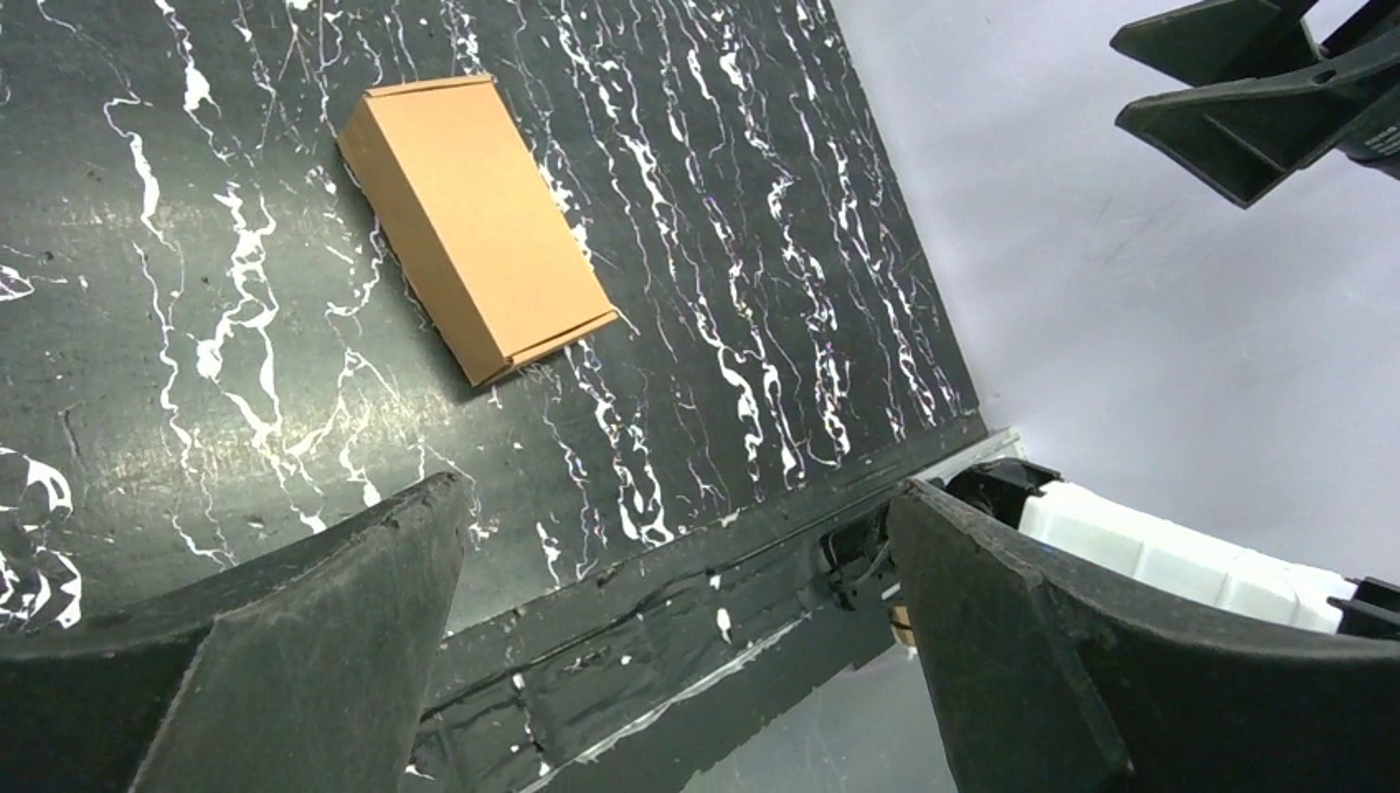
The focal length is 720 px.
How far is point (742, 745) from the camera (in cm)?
51.7
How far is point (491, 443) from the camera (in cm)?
46.0
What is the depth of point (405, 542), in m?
0.12
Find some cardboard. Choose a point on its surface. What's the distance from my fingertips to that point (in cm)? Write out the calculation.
Where the fingertips would meet: pixel (675, 488), depth ≈ 14.9 cm
Cardboard: pixel (435, 152), depth ≈ 43.1 cm
Ahead = object depth - fingertip depth = 43.1 - 14.9 = 28.2 cm
Right of the fingertips ≈ -15.1 cm
Down from the fingertips ≈ -17.0 cm
Distance = sqrt(ahead^2 + right^2 + down^2) = sqrt(28.2^2 + (-15.1)^2 + (-17.0)^2) = 36.2 cm
